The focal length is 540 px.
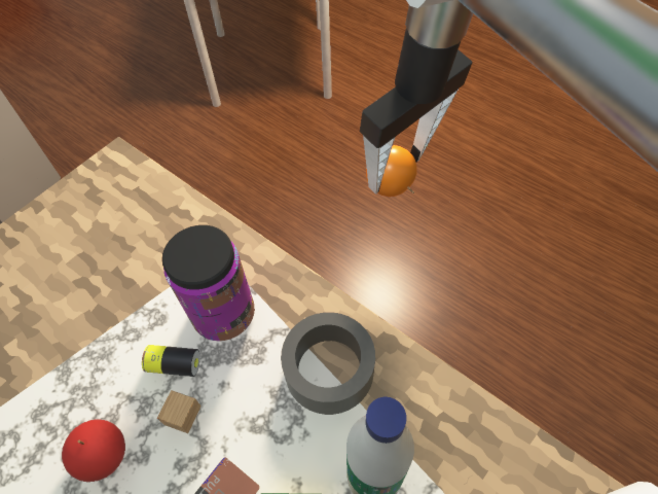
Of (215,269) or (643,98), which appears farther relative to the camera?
(215,269)

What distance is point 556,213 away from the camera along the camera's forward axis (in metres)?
1.55

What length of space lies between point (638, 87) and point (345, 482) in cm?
50.2

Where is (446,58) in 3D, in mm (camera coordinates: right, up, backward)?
(97, 155, -444)

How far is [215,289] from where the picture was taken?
0.58 meters

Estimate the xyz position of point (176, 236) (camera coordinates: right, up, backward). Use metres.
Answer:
(-0.169, 0.012, -0.597)

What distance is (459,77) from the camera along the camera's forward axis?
0.52m

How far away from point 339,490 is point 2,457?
387 mm

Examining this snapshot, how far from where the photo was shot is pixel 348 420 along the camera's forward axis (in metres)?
0.63

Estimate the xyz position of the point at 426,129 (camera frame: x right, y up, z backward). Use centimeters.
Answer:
(10.8, 13.1, -60.4)

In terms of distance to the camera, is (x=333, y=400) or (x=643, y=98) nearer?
(x=643, y=98)

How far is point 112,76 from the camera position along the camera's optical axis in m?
1.94

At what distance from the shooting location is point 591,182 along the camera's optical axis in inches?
63.37

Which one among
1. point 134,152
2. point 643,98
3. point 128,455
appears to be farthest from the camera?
point 134,152

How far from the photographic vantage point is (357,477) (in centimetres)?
48.6

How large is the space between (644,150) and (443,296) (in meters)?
1.21

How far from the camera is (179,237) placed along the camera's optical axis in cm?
59.6

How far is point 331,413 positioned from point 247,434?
0.10m

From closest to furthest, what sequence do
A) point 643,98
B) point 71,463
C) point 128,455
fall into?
point 643,98 < point 71,463 < point 128,455

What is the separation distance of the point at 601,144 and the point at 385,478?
155.9 cm

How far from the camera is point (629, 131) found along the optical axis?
0.23 m

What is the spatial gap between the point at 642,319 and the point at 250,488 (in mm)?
1173

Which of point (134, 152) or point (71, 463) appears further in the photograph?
point (134, 152)
